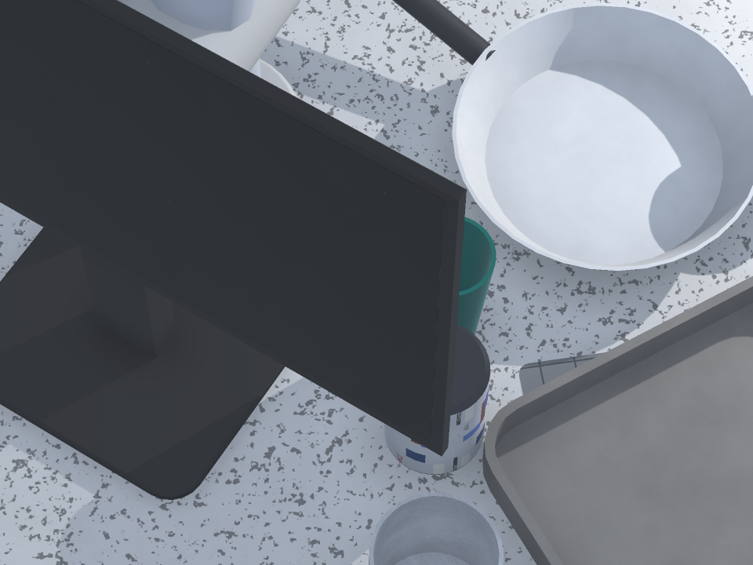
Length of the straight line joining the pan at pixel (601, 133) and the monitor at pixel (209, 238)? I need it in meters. About 0.47 metres.
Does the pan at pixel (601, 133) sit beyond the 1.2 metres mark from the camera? Yes.
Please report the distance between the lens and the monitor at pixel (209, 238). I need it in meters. About 1.52 metres.
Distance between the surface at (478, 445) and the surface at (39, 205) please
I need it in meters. About 0.36 metres.
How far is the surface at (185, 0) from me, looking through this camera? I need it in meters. About 1.63 metres.
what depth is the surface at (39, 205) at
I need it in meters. About 1.64 metres.
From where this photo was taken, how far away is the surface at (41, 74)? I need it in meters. About 1.47 metres.
